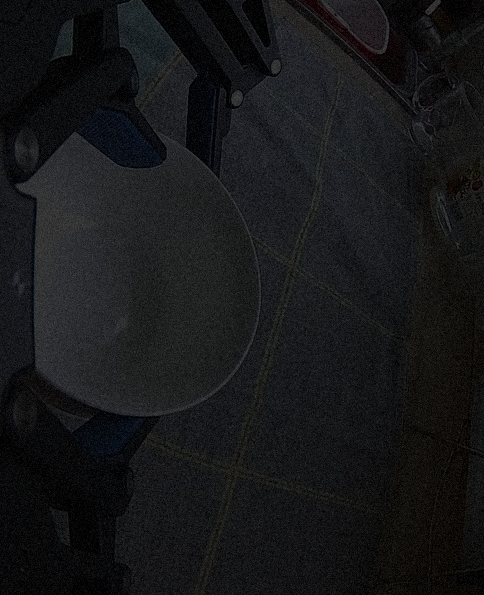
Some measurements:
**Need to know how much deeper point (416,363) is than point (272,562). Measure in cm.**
14.1 cm

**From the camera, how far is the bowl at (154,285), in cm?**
17.3 cm

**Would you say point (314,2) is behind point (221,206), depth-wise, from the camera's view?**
Yes

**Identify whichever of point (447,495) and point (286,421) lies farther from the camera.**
Point (447,495)

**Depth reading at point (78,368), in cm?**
13.2 cm

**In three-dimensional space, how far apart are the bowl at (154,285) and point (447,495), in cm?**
37.7 cm

